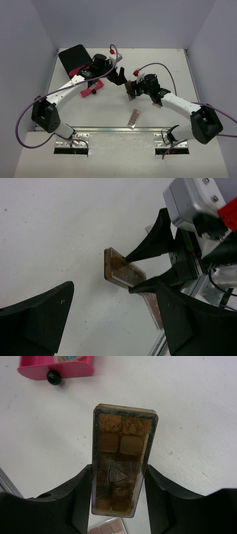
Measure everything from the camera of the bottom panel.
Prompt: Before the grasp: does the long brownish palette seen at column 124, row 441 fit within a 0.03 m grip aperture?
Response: nope

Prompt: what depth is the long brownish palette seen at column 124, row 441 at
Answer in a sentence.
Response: In this image, the depth of the long brownish palette seen at column 124, row 441 is roughly 0.123 m.

